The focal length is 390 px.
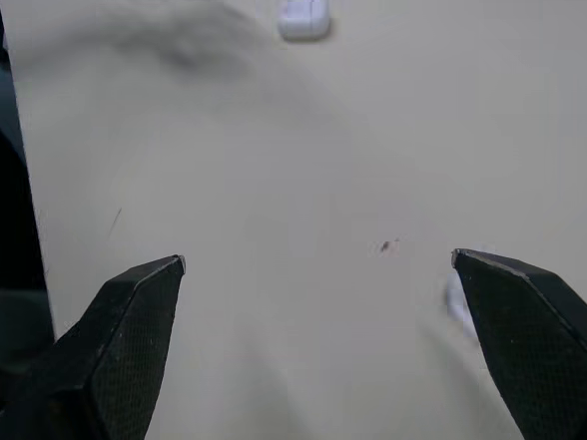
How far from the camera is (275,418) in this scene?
0.14 m

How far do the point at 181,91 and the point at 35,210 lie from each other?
0.13 m

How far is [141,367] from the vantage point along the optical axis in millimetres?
70

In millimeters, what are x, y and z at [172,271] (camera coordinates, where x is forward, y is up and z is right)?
(94, -13, -29)

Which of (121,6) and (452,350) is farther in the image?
(121,6)

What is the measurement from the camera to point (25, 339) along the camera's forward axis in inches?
12.75

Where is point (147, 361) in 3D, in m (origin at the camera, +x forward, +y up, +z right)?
(0.073, -0.027, -0.028)

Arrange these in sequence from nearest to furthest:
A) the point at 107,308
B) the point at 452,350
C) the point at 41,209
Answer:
the point at 107,308 < the point at 452,350 < the point at 41,209

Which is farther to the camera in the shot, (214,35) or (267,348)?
(214,35)

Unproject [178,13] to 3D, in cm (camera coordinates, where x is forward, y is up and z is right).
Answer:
(37.7, 20.1, -11.2)

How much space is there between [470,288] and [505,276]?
16 millimetres

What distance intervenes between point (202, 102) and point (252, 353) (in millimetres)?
202

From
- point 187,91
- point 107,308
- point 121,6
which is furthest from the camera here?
point 121,6

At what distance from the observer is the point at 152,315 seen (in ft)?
0.26

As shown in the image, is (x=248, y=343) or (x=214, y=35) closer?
(x=248, y=343)

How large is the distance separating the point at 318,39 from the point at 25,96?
24.6cm

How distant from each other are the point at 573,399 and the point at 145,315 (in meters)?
0.07

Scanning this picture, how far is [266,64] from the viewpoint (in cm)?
31.5

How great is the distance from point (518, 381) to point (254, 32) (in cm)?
34.6

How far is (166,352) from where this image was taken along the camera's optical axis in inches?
3.47

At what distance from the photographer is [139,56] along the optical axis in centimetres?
33.6

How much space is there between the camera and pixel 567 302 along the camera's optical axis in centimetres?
6.8

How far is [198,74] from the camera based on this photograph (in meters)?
0.31
